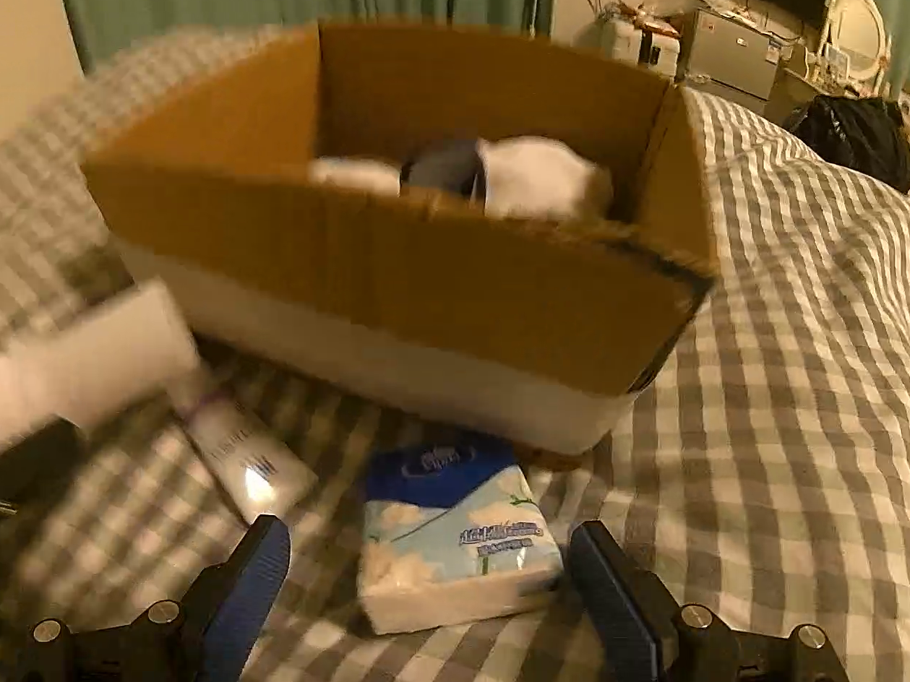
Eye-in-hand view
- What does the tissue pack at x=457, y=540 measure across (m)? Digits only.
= 0.050
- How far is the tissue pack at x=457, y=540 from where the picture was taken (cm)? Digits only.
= 11.4
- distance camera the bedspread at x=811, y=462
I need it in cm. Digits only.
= 9.8
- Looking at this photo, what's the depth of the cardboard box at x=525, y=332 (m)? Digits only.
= 0.110
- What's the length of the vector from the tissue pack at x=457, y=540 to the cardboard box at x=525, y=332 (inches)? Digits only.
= 2.2
